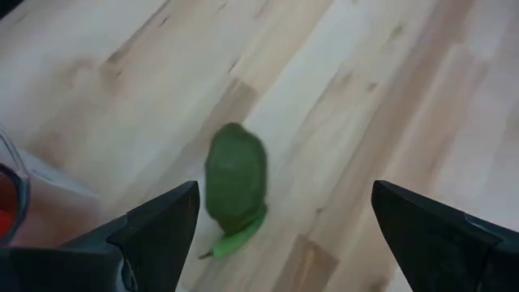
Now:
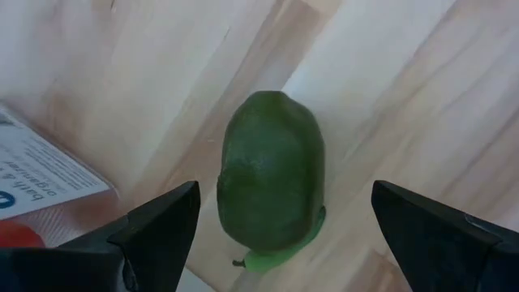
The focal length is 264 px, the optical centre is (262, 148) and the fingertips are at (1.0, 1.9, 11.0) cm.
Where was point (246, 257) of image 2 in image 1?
[215, 244]
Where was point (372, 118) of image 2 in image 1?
[288, 151]
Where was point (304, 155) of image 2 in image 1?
[257, 162]
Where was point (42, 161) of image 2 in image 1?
[41, 173]
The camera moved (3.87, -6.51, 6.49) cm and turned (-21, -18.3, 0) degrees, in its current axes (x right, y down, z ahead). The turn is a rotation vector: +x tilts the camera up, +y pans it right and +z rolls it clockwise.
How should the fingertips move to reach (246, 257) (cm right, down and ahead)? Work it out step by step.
Same point in image 1: (215, 244)
Lens distortion: small
Without the rotation = (215, 244) rotated by (21, 18.3, 0) degrees = (301, 142)
Disparity in y = 142 - 257 = -115 px
Pixels from centre = 142 - 148 = -6 px
Depth = (focal length · move down - pixels from centre · move ahead) / disparity = (264 · (-6.51) - (-6) · 6.49) / (-115) = (-1718.64 - (-38.94)) / (-115) = -1679.7 / (-115) = 14.6 cm
Right of the camera = (x - centre x) · depth / focal length = (246 - 262) · 14.6 / 264 = -0.9 cm
Down from the camera = (y - centre y) · depth / focal length = (257 - 148) · 14.6 / 264 = 6.0 cm
From the fingertips = (right, down, depth) - fingertips = (-0.9, 6.0, 14.6) - (1.0, 1.9, 11.0) = (-1.9, 4.1, 3.6) cm
Is that point where the fingertips would close? no
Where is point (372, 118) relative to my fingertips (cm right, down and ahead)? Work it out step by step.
Same point in image 1: (288, 151)
Lens distortion: small
Without the rotation = (288, 151) rotated by (21, 18.3, 0) degrees = (385, 45)
Disparity in y = 45 - 118 = -73 px
Pixels from centre = 45 - 148 = -103 px
Depth = (focal length · move down - pixels from centre · move ahead) / disparity = (264 · (-6.51) - (-103) · 6.49) / (-73) = (-1718.64 - (-668.47)) / (-73) = -1050.17 / (-73) = 14.4 cm
Right of the camera = (x - centre x) · depth / focal length = (372 - 262) · 14.4 / 264 = 6.0 cm
Down from the camera = (y - centre y) · depth / focal length = (118 - 148) · 14.4 / 264 = -1.6 cm
From the fingertips = (right, down, depth) - fingertips = (6.0, -1.6, 14.4) - (1.0, 1.9, 11.0) = (5.0, -3.5, 3.4) cm
Is that point where the fingertips would close? no
